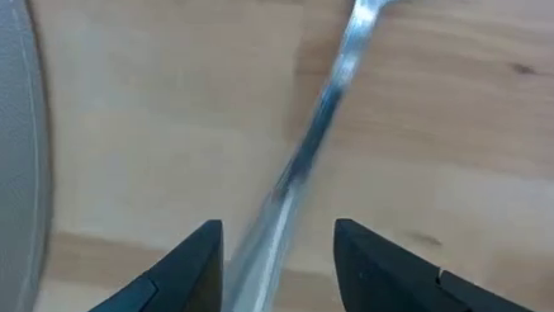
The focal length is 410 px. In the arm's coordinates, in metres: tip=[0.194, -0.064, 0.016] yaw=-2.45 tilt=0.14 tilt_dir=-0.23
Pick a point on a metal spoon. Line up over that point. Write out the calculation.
Metal spoon: at (334, 86)
Going straight down, the gripper lands at: (287, 205)
Gap right in the image ≈ 0.013 m
Gap up in the image ≈ 0.038 m
Image right, in the arm's axes = (cos(yaw), sin(yaw)) = (cos(-2.45), sin(-2.45)) = (-0.770, -0.638)
Image up, in the arm's axes = (-sin(yaw), cos(yaw)) = (0.638, -0.770)
Move = gap right · image right + gap up · image up = 0.013 · (-0.770, -0.638) + 0.038 · (0.638, -0.770) = (0.014, -0.038) m
Target = tip + move = (0.194, -0.064) + (0.014, -0.038) = (0.208, -0.102) m
Length of the move = √(0.014² + (-0.038)²) = 0.040 m
Lined up already (within 0.02 m)? 0.040 ≥ 0.02, so no
